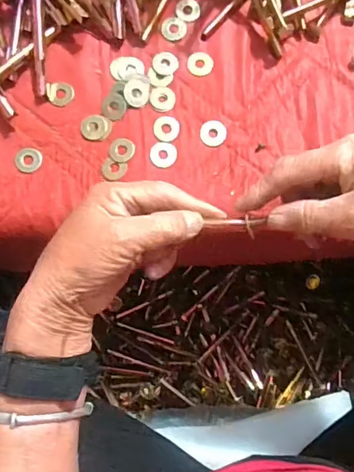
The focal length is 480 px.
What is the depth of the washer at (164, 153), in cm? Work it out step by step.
Endpoints: (149, 155), (177, 155)
Real size ~ 2.3 cm
Size in the image = 177 - 149 = 28 px
Depth = focal length * real size / size in the image = 480 * 2.3 / 28 = 39.4 cm
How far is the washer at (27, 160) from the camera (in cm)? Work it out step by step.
Endpoints: (14, 160), (43, 160)
Real size ~ 2.4 cm
Size in the image = 43 - 14 = 29 px
Depth = focal length * real size / size in the image = 480 * 2.4 / 29 = 39.7 cm
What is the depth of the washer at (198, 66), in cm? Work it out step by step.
Endpoints: (186, 64), (213, 64)
Real size ~ 2.4 cm
Size in the image = 213 - 186 = 27 px
Depth = focal length * real size / size in the image = 480 * 2.4 / 27 = 42.7 cm
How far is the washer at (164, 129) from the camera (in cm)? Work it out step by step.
Endpoints: (152, 129), (180, 129)
Real size ~ 2.3 cm
Size in the image = 180 - 152 = 28 px
Depth = focal length * real size / size in the image = 480 * 2.3 / 28 = 39.4 cm
